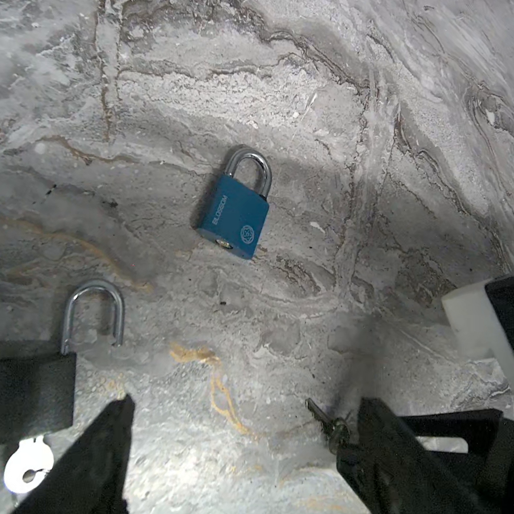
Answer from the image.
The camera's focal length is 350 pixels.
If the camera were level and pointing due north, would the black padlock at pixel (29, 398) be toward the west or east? west
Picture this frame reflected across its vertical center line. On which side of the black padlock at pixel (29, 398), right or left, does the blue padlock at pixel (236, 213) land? left
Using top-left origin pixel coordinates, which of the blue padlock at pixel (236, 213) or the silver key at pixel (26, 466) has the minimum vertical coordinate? the blue padlock
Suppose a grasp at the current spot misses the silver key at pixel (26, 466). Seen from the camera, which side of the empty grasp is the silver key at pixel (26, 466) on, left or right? left
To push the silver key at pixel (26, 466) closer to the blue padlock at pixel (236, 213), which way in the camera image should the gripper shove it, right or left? right
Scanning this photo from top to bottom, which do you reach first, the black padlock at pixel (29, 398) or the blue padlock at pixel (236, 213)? the blue padlock
